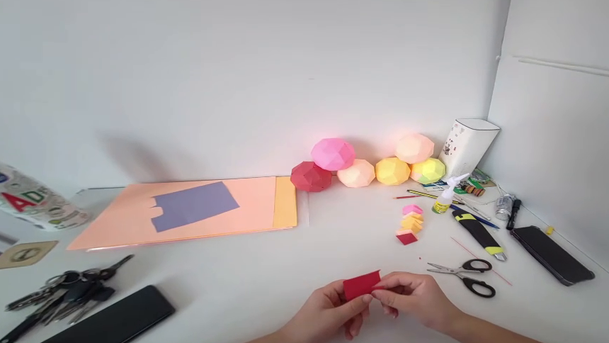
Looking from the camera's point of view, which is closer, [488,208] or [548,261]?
[548,261]

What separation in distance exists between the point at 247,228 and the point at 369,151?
0.35m

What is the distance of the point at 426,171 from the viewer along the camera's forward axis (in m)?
0.51

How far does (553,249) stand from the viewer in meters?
0.31

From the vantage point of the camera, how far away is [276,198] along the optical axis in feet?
1.83

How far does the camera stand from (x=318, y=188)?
530 mm

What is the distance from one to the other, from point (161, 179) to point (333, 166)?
0.41 meters

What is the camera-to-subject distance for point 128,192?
2.048 feet

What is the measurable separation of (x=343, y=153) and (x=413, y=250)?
29.2 cm

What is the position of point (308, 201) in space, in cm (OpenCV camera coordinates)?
(1.0, 9.2, 53.7)

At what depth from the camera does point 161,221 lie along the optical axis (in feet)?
1.74

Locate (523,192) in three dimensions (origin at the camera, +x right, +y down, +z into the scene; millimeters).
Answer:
(537, 62, 434)

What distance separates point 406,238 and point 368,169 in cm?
23.2

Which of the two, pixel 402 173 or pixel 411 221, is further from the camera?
pixel 402 173

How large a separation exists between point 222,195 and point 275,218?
157 millimetres

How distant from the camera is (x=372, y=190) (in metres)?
0.54

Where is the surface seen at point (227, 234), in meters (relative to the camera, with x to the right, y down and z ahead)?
(-0.137, 0.157, 0.471)

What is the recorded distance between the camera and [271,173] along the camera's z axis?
638 millimetres

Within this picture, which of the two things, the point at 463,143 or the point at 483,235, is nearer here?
the point at 483,235

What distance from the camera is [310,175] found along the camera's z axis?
51.6 cm

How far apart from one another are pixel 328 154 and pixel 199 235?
1.020 feet
